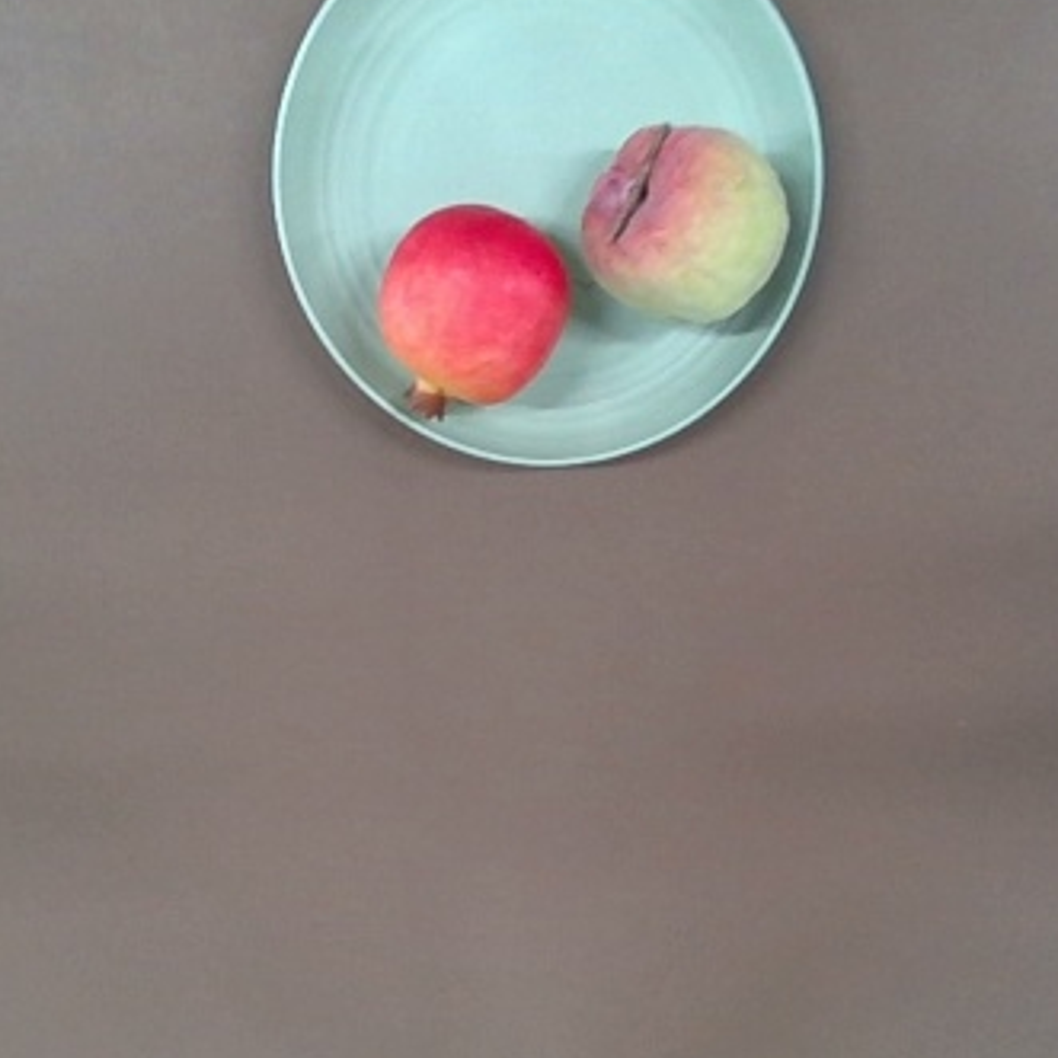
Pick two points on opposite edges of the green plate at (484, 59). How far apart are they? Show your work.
Actual size ≈ 22.6 cm
Edges: (273, 182), (819, 182)
Size in the image = 819 - 273 = 546 px
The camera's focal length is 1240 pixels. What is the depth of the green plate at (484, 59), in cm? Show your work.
Distance = focal length * actual size / size in the image = 1240 * 22.6 / 546 = 51.3 cm
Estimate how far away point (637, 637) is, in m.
0.59
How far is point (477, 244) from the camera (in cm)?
47.2
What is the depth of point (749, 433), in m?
0.56
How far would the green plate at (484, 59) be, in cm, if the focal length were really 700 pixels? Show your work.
Distance = focal length * actual size / size in the image = 700 * 22.6 / 546 = 29.0 cm
